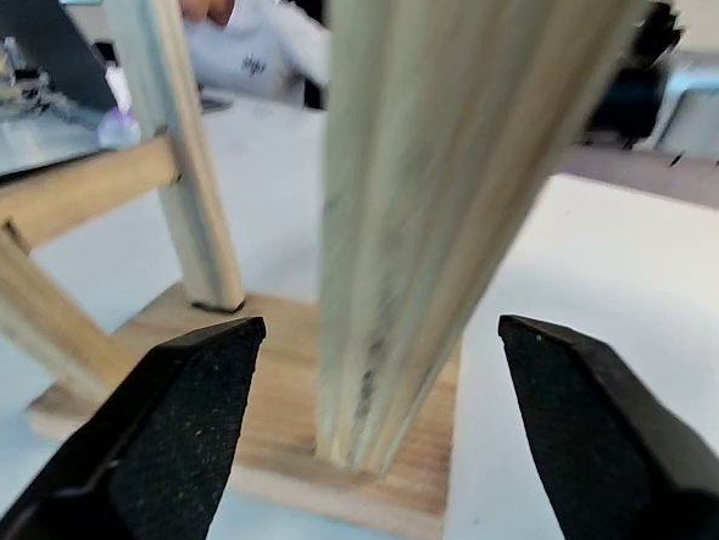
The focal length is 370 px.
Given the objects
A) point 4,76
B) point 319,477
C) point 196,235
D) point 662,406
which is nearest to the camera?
point 662,406

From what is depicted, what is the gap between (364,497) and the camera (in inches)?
6.54

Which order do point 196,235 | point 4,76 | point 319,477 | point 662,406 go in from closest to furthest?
point 662,406 → point 319,477 → point 196,235 → point 4,76

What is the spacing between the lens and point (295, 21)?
1006 mm

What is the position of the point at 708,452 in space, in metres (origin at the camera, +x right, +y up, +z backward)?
(0.051, -0.027, -0.050)

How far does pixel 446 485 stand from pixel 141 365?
0.160 m

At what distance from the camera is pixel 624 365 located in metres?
0.064

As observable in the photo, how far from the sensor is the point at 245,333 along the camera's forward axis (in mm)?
89

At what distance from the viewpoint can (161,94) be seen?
197mm

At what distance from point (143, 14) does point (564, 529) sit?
237 mm

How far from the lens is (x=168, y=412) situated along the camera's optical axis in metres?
0.059

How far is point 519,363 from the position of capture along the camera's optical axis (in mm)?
85

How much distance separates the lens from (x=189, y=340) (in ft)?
0.251

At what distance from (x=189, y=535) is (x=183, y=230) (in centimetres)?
21.4

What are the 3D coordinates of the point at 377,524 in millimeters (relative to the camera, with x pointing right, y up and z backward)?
(8, -124, -170)

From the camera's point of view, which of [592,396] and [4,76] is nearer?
[592,396]

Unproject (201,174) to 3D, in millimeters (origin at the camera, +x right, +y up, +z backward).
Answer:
(-91, 54, -223)

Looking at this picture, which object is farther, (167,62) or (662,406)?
(167,62)

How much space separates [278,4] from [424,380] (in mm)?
1153

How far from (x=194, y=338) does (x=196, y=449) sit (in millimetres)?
23

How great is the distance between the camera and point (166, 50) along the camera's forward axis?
18.6 cm

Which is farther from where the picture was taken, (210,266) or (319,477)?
(210,266)

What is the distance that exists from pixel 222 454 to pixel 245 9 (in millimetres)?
1167
